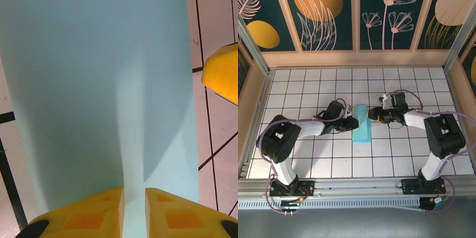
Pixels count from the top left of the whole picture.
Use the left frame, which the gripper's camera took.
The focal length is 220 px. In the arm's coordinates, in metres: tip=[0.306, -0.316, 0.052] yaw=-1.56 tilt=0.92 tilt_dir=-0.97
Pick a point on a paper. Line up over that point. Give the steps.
Paper: pixel (93, 85)
Going straight down, the gripper lands at: (81, 180)
Gap right in the image ≈ 0.008 m
Gap up in the image ≈ 0.054 m
Image right, in the arm's axes = (cos(yaw), sin(yaw)) = (cos(-1.56), sin(-1.56)) = (0.011, -1.000)
Image up, in the arm's axes = (-sin(yaw), cos(yaw)) = (1.000, 0.011)
Move = gap right × image right + gap up × image up = 0.008 × (0.011, -1.000) + 0.054 × (1.000, 0.011) = (0.054, -0.007) m
Goal = tip + move = (0.306, -0.316) + (0.054, -0.007) = (0.360, -0.323) m
Distance to move = √(0.054² + (-0.007)²) = 0.054 m
Lined up to begin with (within 0.02 m)? 0.054 ≥ 0.02, so no
